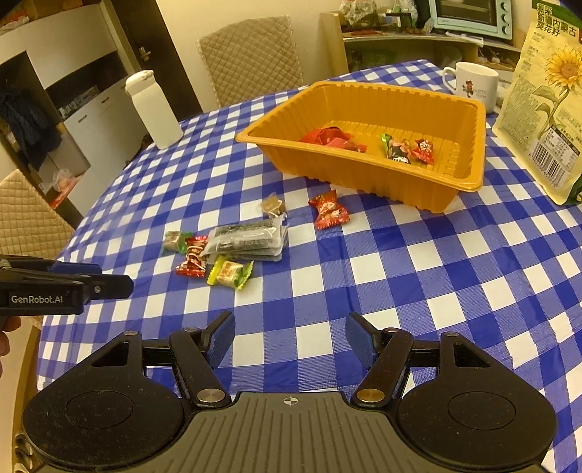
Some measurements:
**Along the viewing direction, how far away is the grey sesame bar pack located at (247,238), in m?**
The camera is 0.260 m from the grey sesame bar pack located at (247,238).

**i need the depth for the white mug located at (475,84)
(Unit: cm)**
About 31.4 cm.

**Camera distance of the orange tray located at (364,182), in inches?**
Roughly 10.8 in.

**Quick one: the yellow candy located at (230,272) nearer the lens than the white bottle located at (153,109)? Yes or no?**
Yes

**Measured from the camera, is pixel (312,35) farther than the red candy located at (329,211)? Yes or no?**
Yes

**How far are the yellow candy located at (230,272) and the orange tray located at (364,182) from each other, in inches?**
Looks like 6.5 in.

